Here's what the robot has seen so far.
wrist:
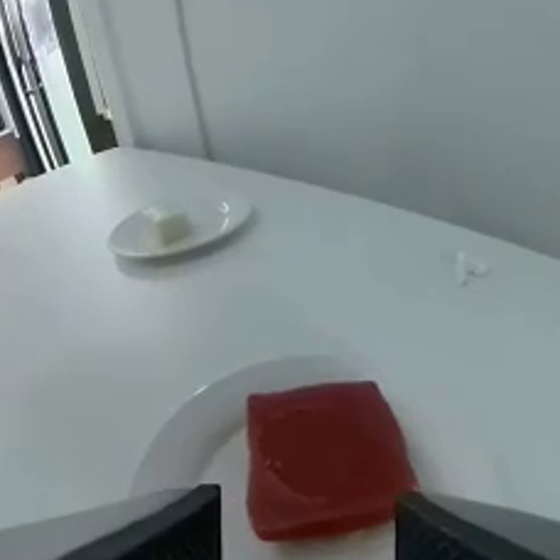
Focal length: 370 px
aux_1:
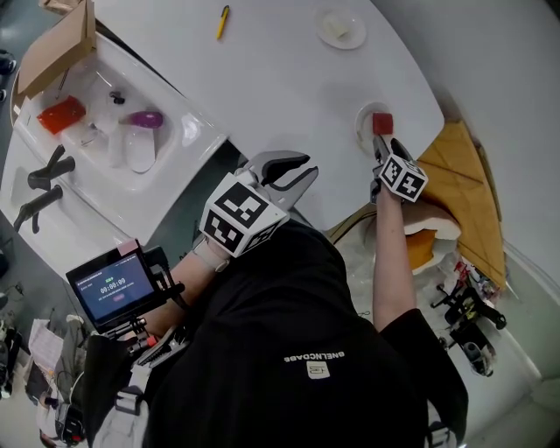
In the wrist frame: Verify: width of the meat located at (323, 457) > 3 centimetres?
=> yes
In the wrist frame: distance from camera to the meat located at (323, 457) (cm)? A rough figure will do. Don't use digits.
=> thirteen centimetres
